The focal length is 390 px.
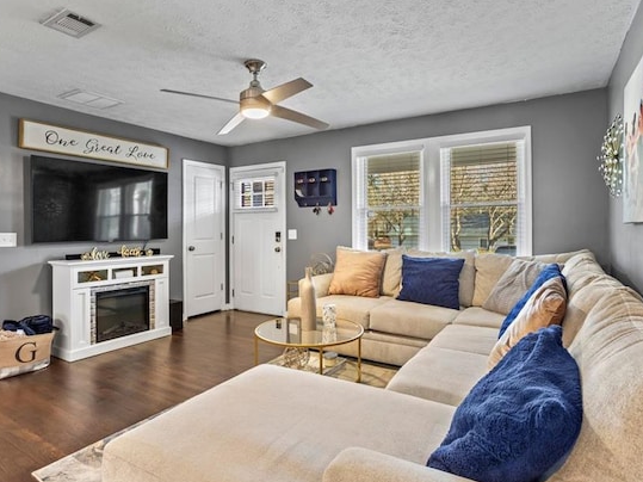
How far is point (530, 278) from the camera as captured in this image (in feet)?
9.86

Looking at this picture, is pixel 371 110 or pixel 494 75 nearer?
pixel 494 75

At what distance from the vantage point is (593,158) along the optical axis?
339cm

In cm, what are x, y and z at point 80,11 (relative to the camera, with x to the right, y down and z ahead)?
(-135, -129, 221)

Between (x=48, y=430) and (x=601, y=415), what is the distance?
283 centimetres

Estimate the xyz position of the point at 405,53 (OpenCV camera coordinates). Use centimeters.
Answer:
(59, -132, 269)

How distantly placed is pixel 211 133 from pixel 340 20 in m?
3.10

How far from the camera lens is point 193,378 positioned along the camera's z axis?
10.3 ft

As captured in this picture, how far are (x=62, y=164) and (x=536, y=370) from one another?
14.5ft

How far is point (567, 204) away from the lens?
139 inches

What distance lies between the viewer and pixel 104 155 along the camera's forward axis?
4.32 m

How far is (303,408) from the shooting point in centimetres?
145

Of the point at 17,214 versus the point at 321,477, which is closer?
the point at 321,477

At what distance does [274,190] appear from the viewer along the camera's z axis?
212 inches

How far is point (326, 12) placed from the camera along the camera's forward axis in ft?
7.18

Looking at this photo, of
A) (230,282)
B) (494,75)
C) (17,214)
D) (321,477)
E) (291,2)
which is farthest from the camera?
(230,282)

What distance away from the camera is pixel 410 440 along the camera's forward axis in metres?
1.23

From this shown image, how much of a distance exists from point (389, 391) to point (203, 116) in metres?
3.65

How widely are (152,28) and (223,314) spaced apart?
392 centimetres

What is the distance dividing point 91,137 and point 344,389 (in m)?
4.00

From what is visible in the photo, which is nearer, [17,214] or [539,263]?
[539,263]

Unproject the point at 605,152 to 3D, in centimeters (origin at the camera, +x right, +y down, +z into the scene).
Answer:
(227, -71, 299)

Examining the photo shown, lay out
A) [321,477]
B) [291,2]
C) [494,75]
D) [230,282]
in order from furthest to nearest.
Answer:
1. [230,282]
2. [494,75]
3. [291,2]
4. [321,477]
